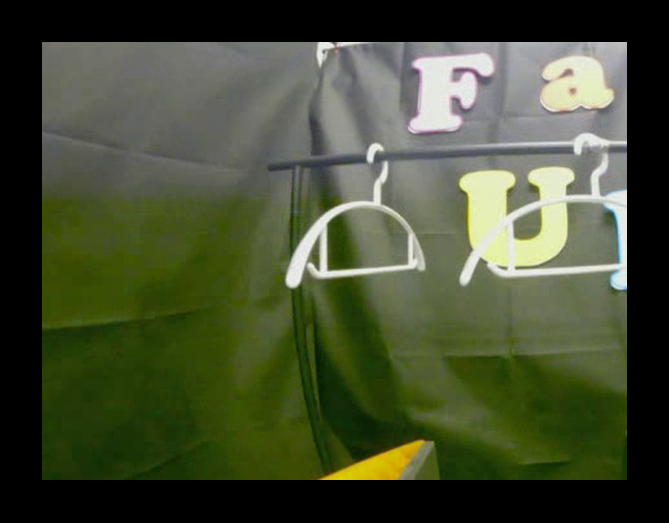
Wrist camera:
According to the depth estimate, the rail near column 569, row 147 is 447 mm from the camera.
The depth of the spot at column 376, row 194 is 602 mm.
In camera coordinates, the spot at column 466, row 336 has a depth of 1063 mm.
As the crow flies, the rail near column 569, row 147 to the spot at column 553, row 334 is 671 mm.
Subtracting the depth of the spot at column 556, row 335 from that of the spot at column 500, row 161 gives 170 mm.
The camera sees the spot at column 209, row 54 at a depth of 1066 mm.
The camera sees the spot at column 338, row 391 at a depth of 1268 mm.
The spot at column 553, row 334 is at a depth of 931 mm.
